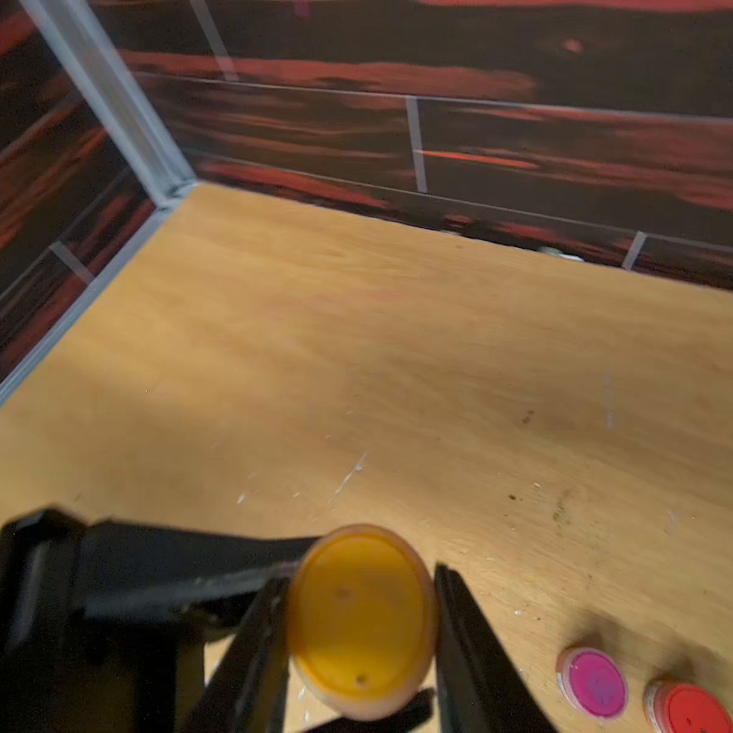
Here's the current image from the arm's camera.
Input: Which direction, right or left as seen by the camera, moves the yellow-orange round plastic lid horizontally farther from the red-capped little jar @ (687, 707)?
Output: Left
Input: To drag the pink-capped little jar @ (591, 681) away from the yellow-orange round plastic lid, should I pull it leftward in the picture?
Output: No
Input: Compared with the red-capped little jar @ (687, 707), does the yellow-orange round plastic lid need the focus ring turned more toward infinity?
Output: No
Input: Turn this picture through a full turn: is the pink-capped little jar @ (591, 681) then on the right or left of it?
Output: Right
